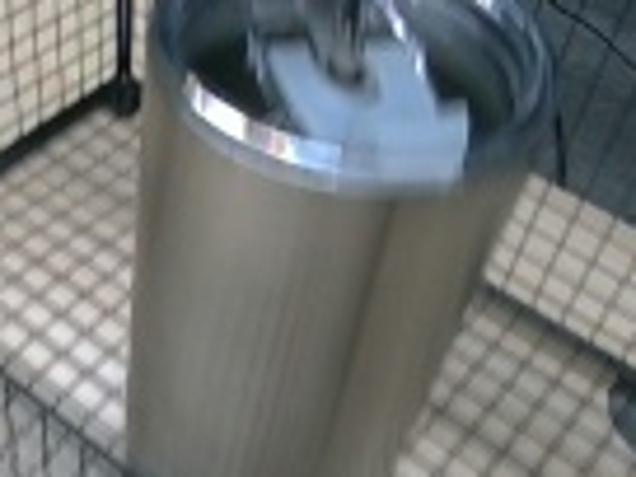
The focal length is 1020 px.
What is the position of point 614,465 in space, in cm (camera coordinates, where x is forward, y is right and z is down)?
(37.0, 10.2, 8.0)

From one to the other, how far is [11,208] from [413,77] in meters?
0.242

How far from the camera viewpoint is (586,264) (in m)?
0.438

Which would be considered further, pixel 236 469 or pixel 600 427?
pixel 600 427

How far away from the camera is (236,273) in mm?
213

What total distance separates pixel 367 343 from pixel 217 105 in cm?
6.5

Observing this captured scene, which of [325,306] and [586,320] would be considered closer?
[325,306]

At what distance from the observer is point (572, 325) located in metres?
0.412

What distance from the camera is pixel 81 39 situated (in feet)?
1.634

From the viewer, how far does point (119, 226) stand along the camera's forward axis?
41.7 cm

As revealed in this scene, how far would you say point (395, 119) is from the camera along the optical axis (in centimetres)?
21.2

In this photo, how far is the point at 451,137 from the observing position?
0.208 metres

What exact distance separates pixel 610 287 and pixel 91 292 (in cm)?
20.8

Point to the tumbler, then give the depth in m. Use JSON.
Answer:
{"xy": [320, 254], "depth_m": 0.206}

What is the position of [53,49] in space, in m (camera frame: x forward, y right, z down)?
(0.490, -0.129, -0.092)

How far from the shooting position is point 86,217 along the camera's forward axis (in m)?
0.418

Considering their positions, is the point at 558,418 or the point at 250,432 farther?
the point at 558,418
